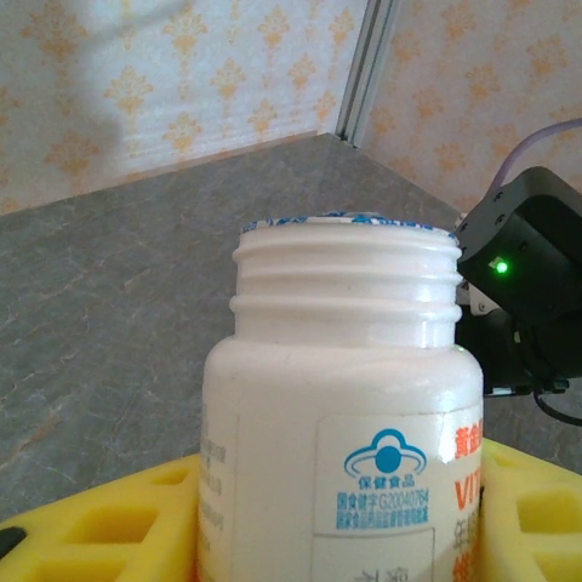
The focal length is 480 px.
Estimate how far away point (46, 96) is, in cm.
46.8
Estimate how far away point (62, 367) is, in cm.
36.6
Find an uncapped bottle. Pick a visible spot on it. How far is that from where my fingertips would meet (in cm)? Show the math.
Where the fingertips would meet: pixel (338, 468), depth ≈ 9.4 cm
Uncapped bottle: pixel (344, 401), depth ≈ 5.7 cm
Ahead = object depth − fingertip depth = 5.7 − 9.4 = -3.7 cm
Right of the fingertips ≈ 0.0 cm
Down from the fingertips ≈ -2.2 cm
Distance = √(ahead² + right² + down²) = √((-3.7)² + 0.0² + (-2.2)²) = 4.3 cm
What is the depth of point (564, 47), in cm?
62.4
